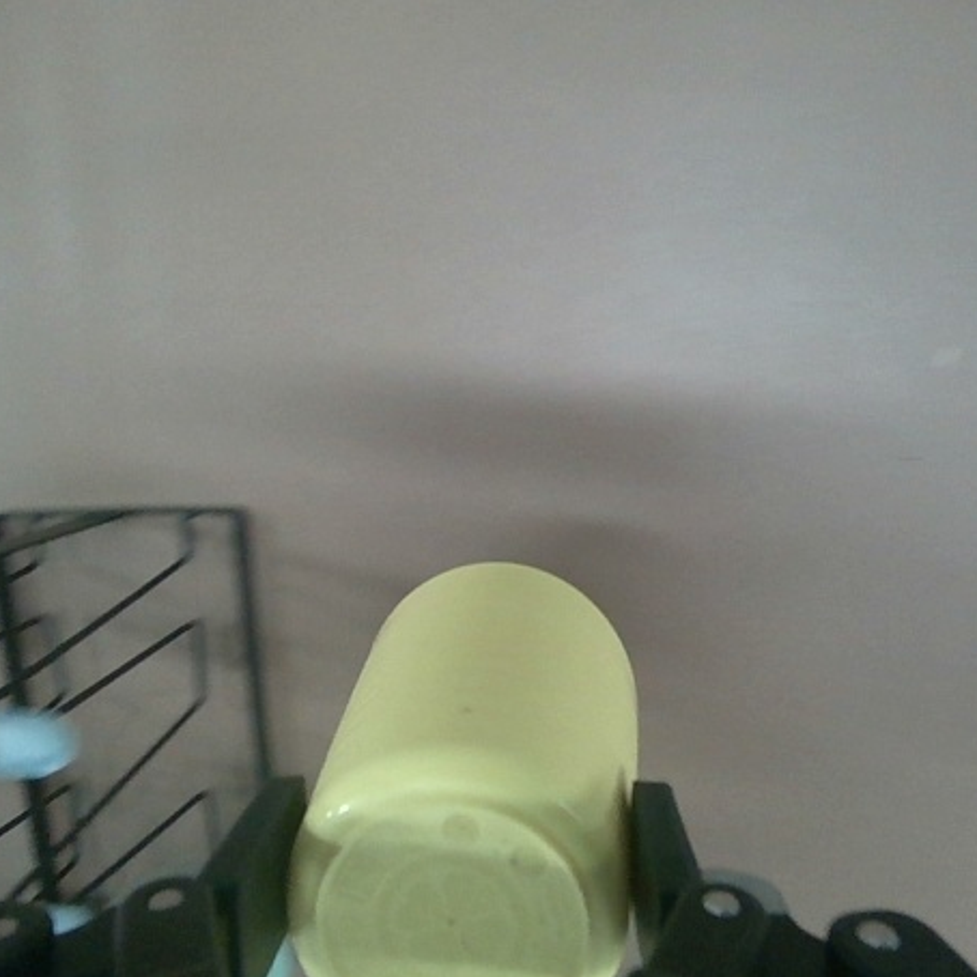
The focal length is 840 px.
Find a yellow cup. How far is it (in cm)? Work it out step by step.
Location: (459, 896)
Endpoints: (315, 790), (624, 807)
Apparent size = sqrt((624 - 315)**2 + (807 - 790)**2) = 309 px
Physical size ~ 5.3 cm
Distance from the camera = focal length * physical size / apparent size = 840 * 5.3 / 309 = 14.4 cm
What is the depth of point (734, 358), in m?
0.35
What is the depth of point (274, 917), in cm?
13.4
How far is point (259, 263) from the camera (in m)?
0.37
